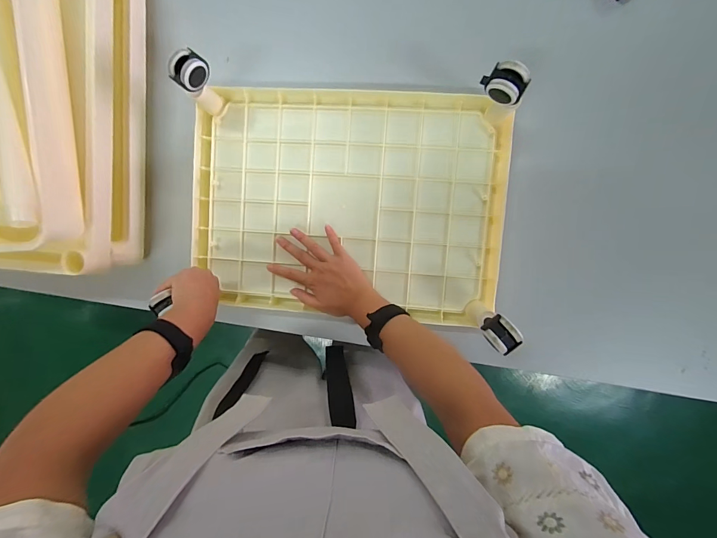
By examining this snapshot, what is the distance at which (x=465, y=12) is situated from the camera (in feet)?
2.421

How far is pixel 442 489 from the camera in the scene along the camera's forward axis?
23.1 cm

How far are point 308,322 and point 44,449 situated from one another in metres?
0.409

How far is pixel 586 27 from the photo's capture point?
639 mm

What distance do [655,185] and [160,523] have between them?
785 millimetres

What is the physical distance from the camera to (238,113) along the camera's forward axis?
0.552 meters

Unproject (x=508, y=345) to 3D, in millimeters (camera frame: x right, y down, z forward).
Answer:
(194, 99, 454)

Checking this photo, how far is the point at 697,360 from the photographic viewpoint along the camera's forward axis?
1.818ft

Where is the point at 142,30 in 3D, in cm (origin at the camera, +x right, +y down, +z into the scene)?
(-34.4, -38.0, 55.9)

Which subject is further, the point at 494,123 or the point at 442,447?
the point at 494,123

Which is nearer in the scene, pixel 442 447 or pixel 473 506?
pixel 473 506

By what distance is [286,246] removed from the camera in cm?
55.2

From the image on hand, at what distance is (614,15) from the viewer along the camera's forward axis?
2.125ft

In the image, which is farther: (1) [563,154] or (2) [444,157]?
(1) [563,154]

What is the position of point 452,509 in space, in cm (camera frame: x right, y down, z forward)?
(5.8, 14.9, 21.8)

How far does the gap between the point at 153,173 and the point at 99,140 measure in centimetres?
10.6

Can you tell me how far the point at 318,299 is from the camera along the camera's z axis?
1.727 feet

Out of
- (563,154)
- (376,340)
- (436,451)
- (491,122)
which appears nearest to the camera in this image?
(436,451)

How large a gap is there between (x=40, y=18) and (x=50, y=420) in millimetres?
500

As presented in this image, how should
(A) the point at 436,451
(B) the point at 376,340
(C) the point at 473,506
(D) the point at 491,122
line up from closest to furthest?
(C) the point at 473,506 < (A) the point at 436,451 < (B) the point at 376,340 < (D) the point at 491,122

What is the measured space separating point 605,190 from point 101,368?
2.631 ft

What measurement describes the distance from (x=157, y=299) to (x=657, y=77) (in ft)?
2.903

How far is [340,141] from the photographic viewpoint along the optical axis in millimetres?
541
